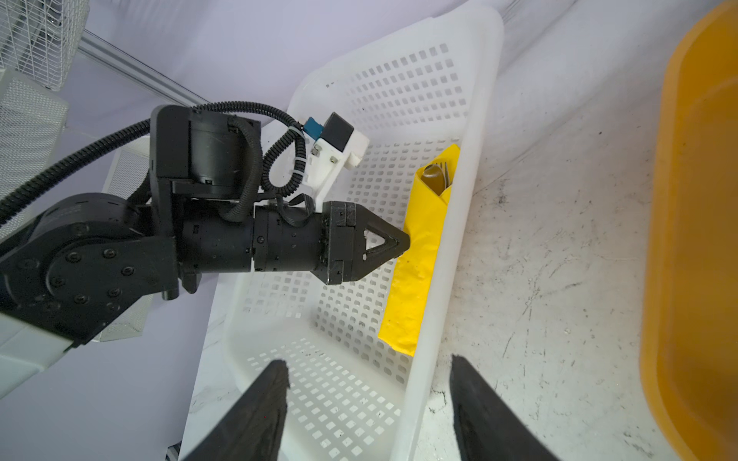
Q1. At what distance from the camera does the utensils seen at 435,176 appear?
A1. 0.275 m

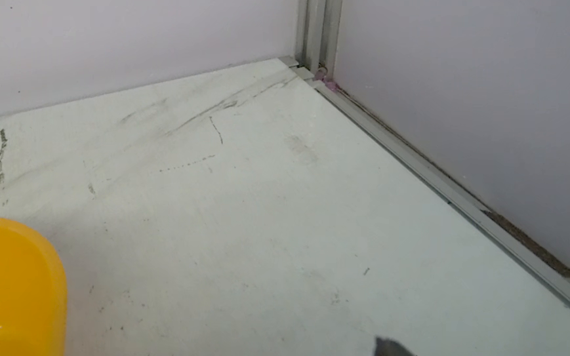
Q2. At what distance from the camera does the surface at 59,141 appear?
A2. 0.326 m

